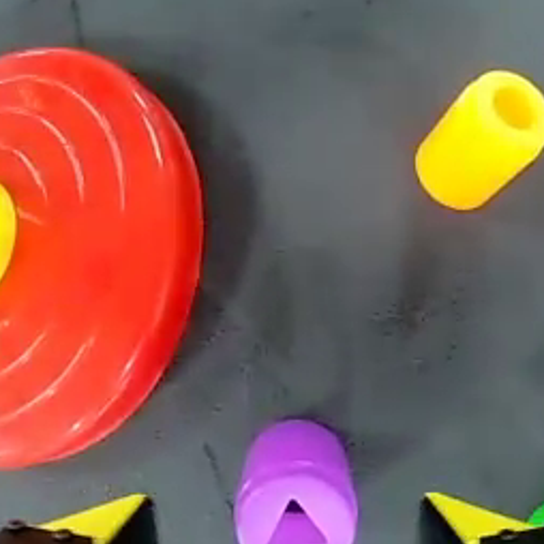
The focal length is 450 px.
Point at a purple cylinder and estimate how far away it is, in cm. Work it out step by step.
Position in the image: (296, 495)
Edge pixels: (236, 500), (356, 500)
Size in pixels = 356 - 236 = 120 px
Actual size ~ 3.0 cm
Depth = focal length * actual size / size in pixels = 450 * 3.0 / 120 = 11.2 cm
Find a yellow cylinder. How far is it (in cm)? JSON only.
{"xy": [495, 129], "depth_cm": 10.4}
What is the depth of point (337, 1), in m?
0.15
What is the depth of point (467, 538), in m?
0.08
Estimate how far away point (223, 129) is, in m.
0.15
